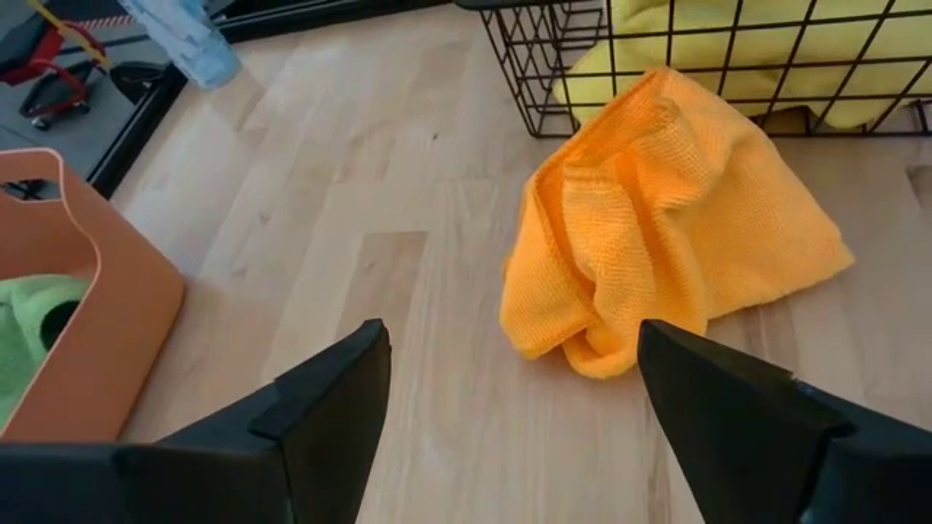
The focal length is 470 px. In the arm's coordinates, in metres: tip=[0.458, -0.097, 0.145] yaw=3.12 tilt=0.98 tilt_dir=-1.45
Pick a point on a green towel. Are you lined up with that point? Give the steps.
Green towel: pixel (40, 297)
Spot straight below the gripper: (560, 480)
Error right in the picture ≈ -0.287 m
Error up in the picture ≈ 0.097 m
Picture right, in the arm's axes = (cos(yaw), sin(yaw)) = (cos(3.12), sin(3.12)) = (-1.000, 0.022)
Picture up, in the arm's axes = (-sin(yaw), cos(yaw)) = (-0.022, -1.000)
Move = error right × picture right + error up × picture up = -0.287 × (-1.000, 0.022) + 0.097 × (-0.022, -1.000) = (0.285, -0.103) m
Target = tip + move = (0.458, -0.097) + (0.285, -0.103) = (0.743, -0.200) m
Distance to move = √(0.285² + (-0.103)²) = 0.303 m
Lined up (within 0.02 m)? 0.303 ≥ 0.02, so no
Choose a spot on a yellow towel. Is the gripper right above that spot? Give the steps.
Yellow towel: pixel (833, 41)
Spot straight below the gripper: (560, 480)
Error right in the picture ≈ 0.166 m
Error up in the picture ≈ 0.184 m
Picture right, in the arm's axes = (cos(yaw), sin(yaw)) = (cos(3.12), sin(3.12)) = (-1.000, 0.022)
Picture up, in the arm's axes = (-sin(yaw), cos(yaw)) = (-0.022, -1.000)
Move = error right × picture right + error up × picture up = 0.166 × (-1.000, 0.022) + 0.184 × (-0.022, -1.000) = (-0.170, -0.180) m
Target = tip + move = (0.458, -0.097) + (-0.170, -0.180) = (0.288, -0.277) m
Distance to move = √((-0.170)² + (-0.180)²) = 0.248 m
Lined up (within 0.02 m)? 0.248 ≥ 0.02, so no
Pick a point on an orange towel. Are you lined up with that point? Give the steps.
Orange towel: pixel (677, 230)
Spot straight below the gripper: (560, 480)
Error right in the picture ≈ 0.065 m
Error up in the picture ≈ 0.083 m
Picture right, in the arm's axes = (cos(yaw), sin(yaw)) = (cos(3.12), sin(3.12)) = (-1.000, 0.022)
Picture up, in the arm's axes = (-sin(yaw), cos(yaw)) = (-0.022, -1.000)
Move = error right × picture right + error up × picture up = 0.065 × (-1.000, 0.022) + 0.083 × (-0.022, -1.000) = (-0.067, -0.082) m
Target = tip + move = (0.458, -0.097) + (-0.067, -0.082) = (0.391, -0.179) m
Distance to move = √((-0.067)² + (-0.082)²) = 0.106 m
Lined up (within 0.02 m)? 0.106 ≥ 0.02, so no
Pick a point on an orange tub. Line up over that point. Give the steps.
Orange tub: pixel (56, 232)
Spot straight below the gripper: (560, 480)
Error right in the picture ≈ -0.362 m
Error up in the picture ≈ 0.184 m
Picture right, in the arm's axes = (cos(yaw), sin(yaw)) = (cos(3.12), sin(3.12)) = (-1.000, 0.022)
Picture up, in the arm's axes = (-sin(yaw), cos(yaw)) = (-0.022, -1.000)
Move = error right × picture right + error up × picture up = -0.362 × (-1.000, 0.022) + 0.184 × (-0.022, -1.000) = (0.358, -0.192) m
Target = tip + move = (0.458, -0.097) + (0.358, -0.192) = (0.816, -0.289) m
Distance to move = √(0.358² + (-0.192)²) = 0.406 m
Already lined up (within 0.02 m)? 0.406 ≥ 0.02, so no
